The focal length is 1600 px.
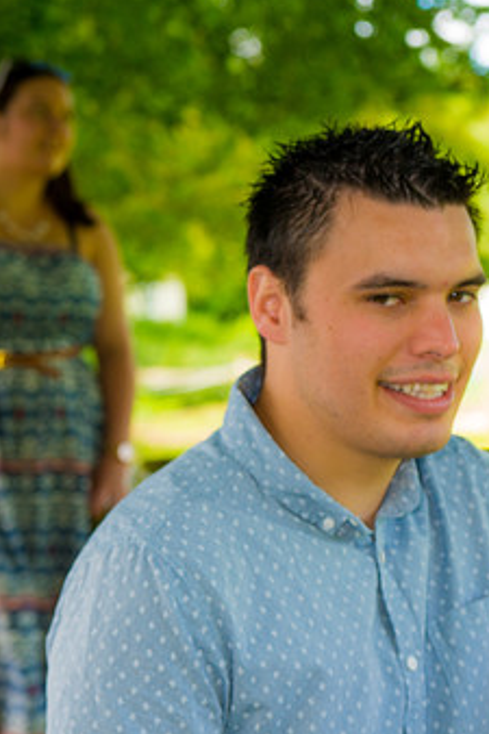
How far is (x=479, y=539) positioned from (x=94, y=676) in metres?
0.58

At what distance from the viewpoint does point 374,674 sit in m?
1.90

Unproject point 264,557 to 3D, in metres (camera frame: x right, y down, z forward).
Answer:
(0.02, 0.22, 1.88)

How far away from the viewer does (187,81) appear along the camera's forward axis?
9.13 metres

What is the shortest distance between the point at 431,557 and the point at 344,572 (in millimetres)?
160

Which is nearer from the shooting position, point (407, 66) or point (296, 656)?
point (296, 656)

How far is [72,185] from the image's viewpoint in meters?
4.52

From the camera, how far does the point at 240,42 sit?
916 cm

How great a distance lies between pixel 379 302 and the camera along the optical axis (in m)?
1.91

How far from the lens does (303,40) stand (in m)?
7.48

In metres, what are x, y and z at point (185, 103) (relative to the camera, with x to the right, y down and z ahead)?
(-0.34, -1.53, 9.28)

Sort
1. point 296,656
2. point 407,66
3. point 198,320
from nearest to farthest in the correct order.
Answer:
point 296,656
point 407,66
point 198,320

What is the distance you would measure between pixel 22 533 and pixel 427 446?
258cm

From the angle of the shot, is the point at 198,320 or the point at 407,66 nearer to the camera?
the point at 407,66

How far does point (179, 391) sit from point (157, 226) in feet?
50.4

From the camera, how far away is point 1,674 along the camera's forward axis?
14.2 feet

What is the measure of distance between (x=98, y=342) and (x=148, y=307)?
39.2m

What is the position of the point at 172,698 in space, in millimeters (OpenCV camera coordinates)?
(-77, 356, 1734)

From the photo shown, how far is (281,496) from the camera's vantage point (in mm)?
1943

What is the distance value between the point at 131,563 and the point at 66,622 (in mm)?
114

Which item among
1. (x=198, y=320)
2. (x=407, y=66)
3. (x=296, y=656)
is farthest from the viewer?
(x=198, y=320)

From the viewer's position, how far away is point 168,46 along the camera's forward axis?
881 centimetres
